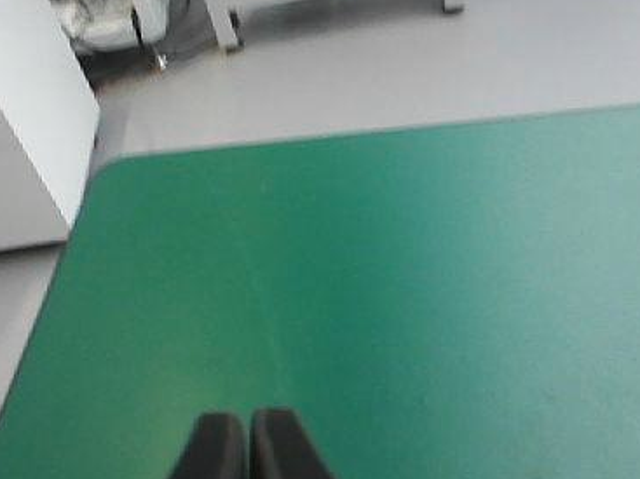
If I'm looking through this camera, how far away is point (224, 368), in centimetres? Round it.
Looks like 45 centimetres.

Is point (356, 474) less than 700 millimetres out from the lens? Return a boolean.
true

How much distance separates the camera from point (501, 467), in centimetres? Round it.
I'd say 40 centimetres.

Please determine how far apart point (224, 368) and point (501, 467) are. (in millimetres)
Straight line: 146 millimetres.

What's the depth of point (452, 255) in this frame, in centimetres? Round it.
Approximately 49 centimetres.

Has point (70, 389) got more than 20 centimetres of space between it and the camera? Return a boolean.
true

